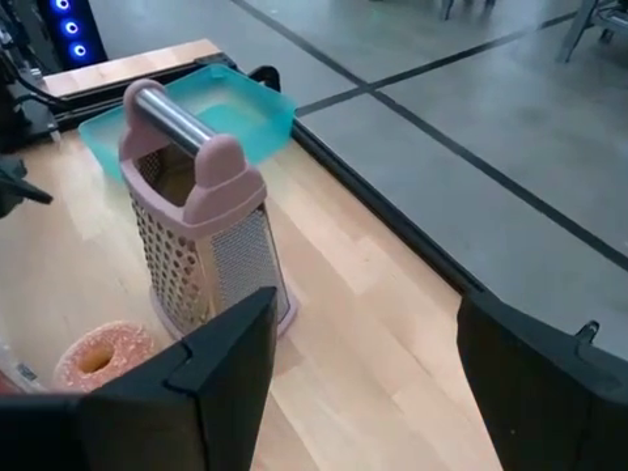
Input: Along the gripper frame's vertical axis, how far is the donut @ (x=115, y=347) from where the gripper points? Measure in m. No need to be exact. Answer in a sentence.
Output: The gripper's vertical error to the donut @ (x=115, y=347), expressed in its own frame, is 0.19 meters down.
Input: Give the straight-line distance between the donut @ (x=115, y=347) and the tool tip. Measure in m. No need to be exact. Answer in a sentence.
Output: The distance from the fingertips to the donut @ (x=115, y=347) is 0.38 meters.
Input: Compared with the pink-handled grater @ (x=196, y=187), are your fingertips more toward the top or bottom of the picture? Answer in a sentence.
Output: The fingertips are closer to the bottom edge than the pink-handled grater @ (x=196, y=187).
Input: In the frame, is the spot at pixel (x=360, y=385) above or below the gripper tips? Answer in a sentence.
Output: The spot at pixel (x=360, y=385) appears below the gripper tips in the frame.
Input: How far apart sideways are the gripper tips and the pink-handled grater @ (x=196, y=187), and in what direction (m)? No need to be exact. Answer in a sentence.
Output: I need to move sideways to line up with the pink-handled grater @ (x=196, y=187), and the move is 0.10 meters left.
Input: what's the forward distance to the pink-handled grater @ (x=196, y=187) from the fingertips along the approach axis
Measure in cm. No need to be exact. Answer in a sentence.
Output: The remaining forward travel before the fingers are even with the pink-handled grater @ (x=196, y=187) is 18 centimeters.
